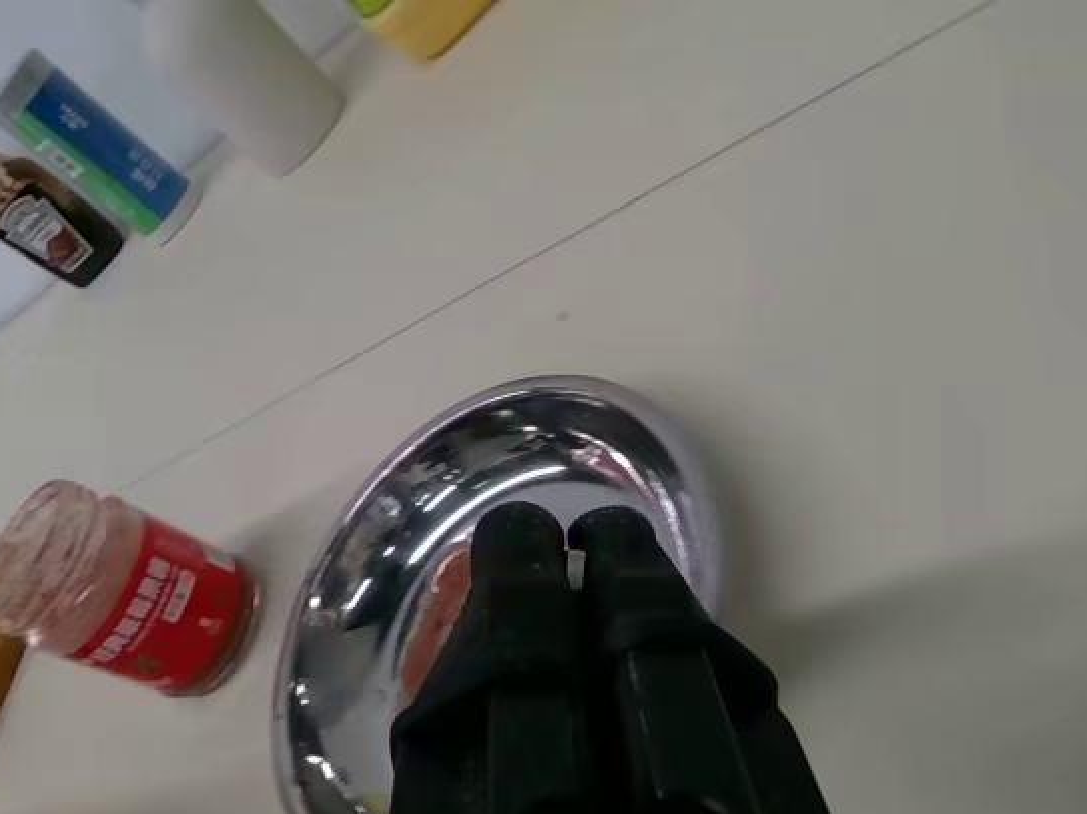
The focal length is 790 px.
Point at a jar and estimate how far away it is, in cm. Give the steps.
Position in the image: (93, 580)
Endpoints: (92, 663), (146, 517)
Span in the image = √((146 - 92)² + (663 - 517)²) = 156 px
True span ≈ 5.5 cm
Distance from the camera = focal length × true span / span in the image = 790 × 5.5 / 156 = 27.9 cm
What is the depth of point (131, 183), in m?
0.613
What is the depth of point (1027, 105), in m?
0.206
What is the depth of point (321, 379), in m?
0.371
